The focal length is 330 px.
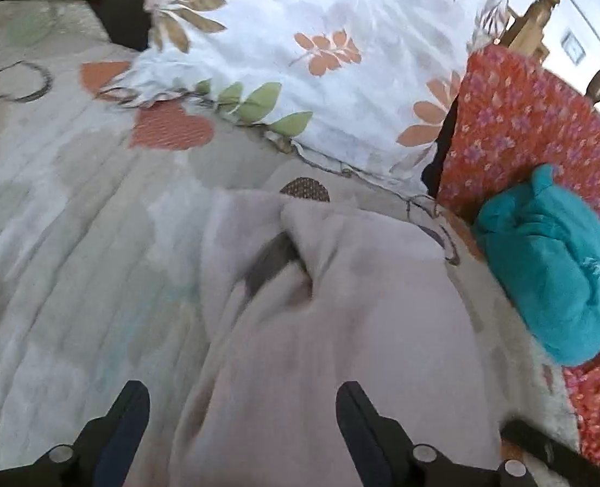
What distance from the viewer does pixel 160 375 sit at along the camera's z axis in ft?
0.542

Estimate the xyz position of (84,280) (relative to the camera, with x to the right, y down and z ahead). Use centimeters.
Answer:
(-13.3, 1.9, 17.5)

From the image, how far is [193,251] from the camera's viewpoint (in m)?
0.235

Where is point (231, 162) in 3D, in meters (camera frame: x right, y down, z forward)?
(-0.065, -0.081, 0.318)

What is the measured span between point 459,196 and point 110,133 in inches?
22.27

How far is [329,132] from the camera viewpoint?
0.386 metres

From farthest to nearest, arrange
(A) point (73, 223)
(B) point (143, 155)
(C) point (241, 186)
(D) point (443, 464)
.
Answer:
(C) point (241, 186) → (B) point (143, 155) → (A) point (73, 223) → (D) point (443, 464)

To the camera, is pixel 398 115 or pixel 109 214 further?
pixel 398 115

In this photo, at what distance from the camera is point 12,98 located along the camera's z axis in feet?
0.727

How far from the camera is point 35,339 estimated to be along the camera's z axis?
0.443 ft

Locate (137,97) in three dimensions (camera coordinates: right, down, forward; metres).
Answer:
(-0.158, -0.159, 0.294)

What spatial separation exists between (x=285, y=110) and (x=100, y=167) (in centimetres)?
21.5

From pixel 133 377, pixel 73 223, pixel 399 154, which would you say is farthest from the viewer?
pixel 399 154

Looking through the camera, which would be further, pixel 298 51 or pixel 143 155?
pixel 298 51

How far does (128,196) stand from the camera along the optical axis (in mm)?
234

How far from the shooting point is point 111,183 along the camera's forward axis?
230 mm

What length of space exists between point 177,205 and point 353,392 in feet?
0.689

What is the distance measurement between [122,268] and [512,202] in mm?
590

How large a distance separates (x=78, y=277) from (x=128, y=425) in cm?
13.8

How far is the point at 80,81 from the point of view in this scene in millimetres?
287

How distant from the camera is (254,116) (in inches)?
14.21

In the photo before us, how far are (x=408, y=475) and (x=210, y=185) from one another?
26.9 cm

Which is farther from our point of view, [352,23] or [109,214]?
[352,23]
